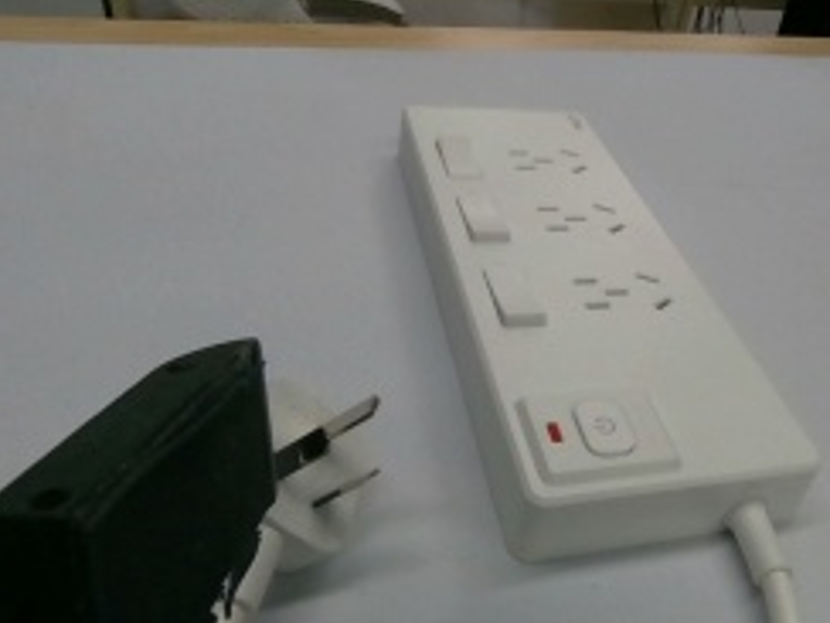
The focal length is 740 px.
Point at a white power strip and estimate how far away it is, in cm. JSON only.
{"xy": [637, 434], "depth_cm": 19.5}
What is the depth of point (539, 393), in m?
0.204
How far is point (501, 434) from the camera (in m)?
0.195
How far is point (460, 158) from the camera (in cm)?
29.5
